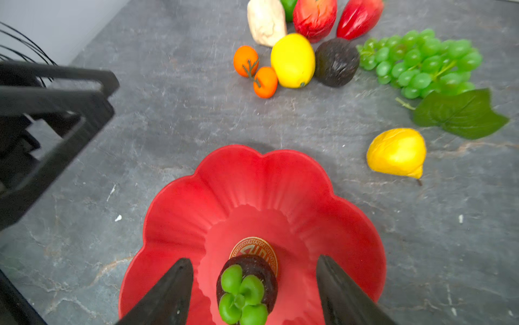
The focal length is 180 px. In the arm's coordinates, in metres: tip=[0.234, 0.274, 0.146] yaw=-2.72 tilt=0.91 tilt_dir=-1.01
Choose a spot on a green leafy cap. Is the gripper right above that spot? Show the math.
Green leafy cap: at (246, 287)
Spot straight below the gripper: (271, 256)
Gap right in the picture ≈ -0.018 m
Gap up in the picture ≈ -0.021 m
Picture right, in the arm's axes = (cos(yaw), sin(yaw)) = (cos(-2.72), sin(-2.72)) = (-0.912, -0.409)
Picture up, in the arm's axes = (-sin(yaw), cos(yaw)) = (0.409, -0.912)
Move = gap right * picture right + gap up * picture up = -0.018 * (-0.912, -0.409) + (-0.021) * (0.409, -0.912) = (0.008, 0.027) m
New position = tip + move = (0.234, 0.274) + (0.008, 0.027) = (0.242, 0.301) m
Distance to move = sqrt(0.008^2 + 0.027^2) = 0.028 m
Lined up (within 0.02 m)? 0.028 >= 0.02, so no
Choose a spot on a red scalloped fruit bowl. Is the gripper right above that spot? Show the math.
Red scalloped fruit bowl: at (253, 183)
Spot straight below the gripper: (271, 256)
Gap right in the picture ≈ -0.018 m
Gap up in the picture ≈ 0.079 m
Picture right, in the arm's axes = (cos(yaw), sin(yaw)) = (cos(-2.72), sin(-2.72)) = (-0.912, -0.409)
Picture up, in the arm's axes = (-sin(yaw), cos(yaw)) = (0.409, -0.912)
Move = gap right * picture right + gap up * picture up = -0.018 * (-0.912, -0.409) + 0.079 * (0.409, -0.912) = (0.049, -0.065) m
New position = tip + move = (0.234, 0.274) + (0.049, -0.065) = (0.283, 0.209) m
Distance to move = sqrt(0.049^2 + (-0.065)^2) = 0.081 m
Lined up (within 0.02 m)? 0.081 >= 0.02, so no
